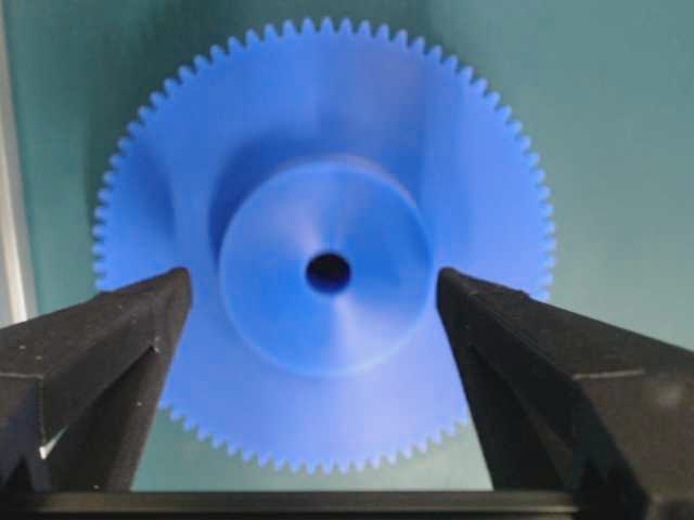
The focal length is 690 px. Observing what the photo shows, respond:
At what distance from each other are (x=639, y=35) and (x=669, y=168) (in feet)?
0.131

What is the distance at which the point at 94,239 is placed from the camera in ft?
0.666

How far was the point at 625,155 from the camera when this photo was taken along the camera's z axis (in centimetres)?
20.3

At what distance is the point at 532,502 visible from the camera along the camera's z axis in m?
0.087

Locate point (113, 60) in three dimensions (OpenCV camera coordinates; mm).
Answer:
(-62, -55, 192)

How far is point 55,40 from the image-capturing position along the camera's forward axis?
0.623 feet

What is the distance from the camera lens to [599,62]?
199mm

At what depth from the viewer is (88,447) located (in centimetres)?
12.8

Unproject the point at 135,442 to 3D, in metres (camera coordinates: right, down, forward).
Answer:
(-0.038, 0.036, 0.133)

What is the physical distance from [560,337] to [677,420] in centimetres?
2.5

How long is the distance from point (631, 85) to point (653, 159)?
0.90 inches

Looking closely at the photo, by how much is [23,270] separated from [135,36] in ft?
0.247

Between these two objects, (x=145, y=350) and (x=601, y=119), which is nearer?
(x=145, y=350)

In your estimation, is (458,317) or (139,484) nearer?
(458,317)

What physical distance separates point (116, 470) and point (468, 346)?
7.3 cm

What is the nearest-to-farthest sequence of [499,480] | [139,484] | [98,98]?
[499,480], [98,98], [139,484]

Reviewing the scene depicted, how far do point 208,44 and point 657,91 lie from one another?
5.13 inches

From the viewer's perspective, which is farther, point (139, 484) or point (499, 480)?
point (139, 484)

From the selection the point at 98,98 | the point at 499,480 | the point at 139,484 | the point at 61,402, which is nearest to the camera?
the point at 61,402

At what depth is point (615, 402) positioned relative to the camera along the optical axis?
0.296 ft

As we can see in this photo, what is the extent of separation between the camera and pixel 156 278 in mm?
152

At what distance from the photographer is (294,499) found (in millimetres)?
83

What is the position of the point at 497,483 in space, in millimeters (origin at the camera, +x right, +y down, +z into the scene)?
(30, 43, 128)
